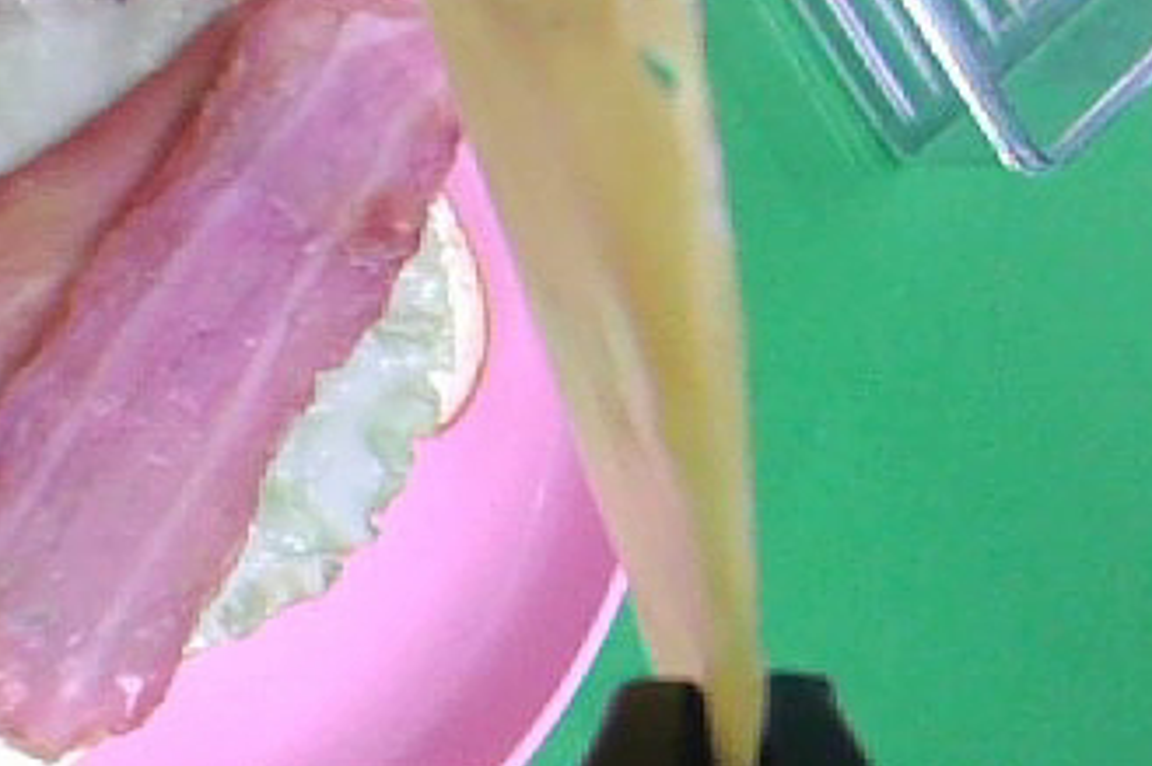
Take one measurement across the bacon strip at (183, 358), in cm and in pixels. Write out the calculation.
Actual span ≈ 4.0 cm
Edges: (75, 283), (285, 429)
Span in the image = √((285 − 75)² + (429 − 283)²) = 256 px
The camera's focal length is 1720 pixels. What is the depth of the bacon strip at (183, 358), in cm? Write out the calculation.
Distance from the camera = focal length × actual span ÷ span in the image = 1720 × 4.0 ÷ 256 = 26.9 cm
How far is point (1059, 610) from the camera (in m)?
0.418
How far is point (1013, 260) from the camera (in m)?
0.417
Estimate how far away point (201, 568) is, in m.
0.279
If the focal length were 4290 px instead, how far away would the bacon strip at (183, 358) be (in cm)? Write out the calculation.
Distance from the camera = focal length × actual span ÷ span in the image = 4290 × 4.0 ÷ 256 = 67.0 cm
